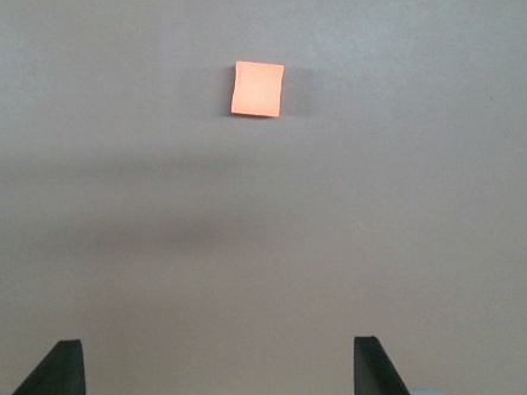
Q1. Relative move from jaws to the orange block seen at (259, 80)? Answer in a sentence.
A1. I'd say 26 mm right, 132 mm up and 423 mm forward.

